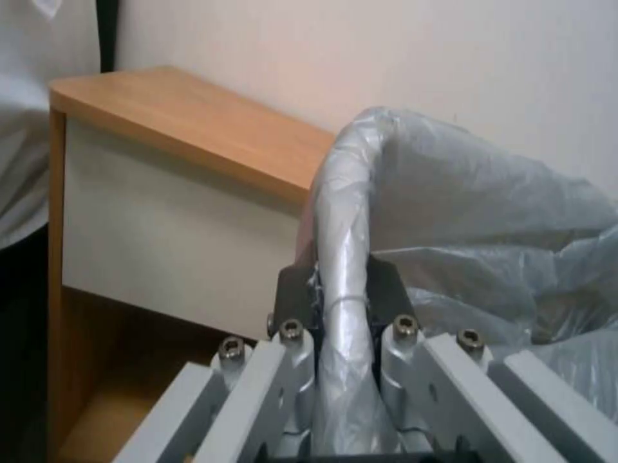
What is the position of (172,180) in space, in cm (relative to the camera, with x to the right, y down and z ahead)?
(-14.3, -4.2, 32.4)

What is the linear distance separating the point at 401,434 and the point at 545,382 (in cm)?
4.2

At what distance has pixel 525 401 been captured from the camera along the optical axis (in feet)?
0.251

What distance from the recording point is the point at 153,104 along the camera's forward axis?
0.355 metres

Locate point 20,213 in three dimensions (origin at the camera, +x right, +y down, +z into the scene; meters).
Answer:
(-0.341, -0.019, 0.363)

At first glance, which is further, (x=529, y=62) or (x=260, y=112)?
(x=529, y=62)

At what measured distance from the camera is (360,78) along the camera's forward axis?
24.32 inches

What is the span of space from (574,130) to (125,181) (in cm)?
87.1

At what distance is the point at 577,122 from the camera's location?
26.91 inches

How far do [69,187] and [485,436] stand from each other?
0.386m

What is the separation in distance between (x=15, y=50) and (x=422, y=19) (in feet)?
2.008

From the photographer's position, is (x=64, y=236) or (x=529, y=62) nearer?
(x=64, y=236)

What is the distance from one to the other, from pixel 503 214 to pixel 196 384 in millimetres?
180

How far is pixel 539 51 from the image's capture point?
62.8cm

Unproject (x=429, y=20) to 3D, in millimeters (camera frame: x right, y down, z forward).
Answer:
(228, -307, 594)

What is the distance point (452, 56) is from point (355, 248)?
24.78 inches

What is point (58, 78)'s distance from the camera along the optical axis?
402 millimetres

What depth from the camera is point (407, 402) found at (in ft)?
0.318

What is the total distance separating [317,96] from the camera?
2.043 feet

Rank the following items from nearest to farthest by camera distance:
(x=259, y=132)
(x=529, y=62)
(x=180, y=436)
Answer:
1. (x=180, y=436)
2. (x=259, y=132)
3. (x=529, y=62)

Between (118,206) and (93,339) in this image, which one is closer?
(118,206)

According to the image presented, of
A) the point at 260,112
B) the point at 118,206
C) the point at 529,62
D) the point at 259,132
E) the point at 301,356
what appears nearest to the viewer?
the point at 301,356

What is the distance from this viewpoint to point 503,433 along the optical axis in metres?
0.063
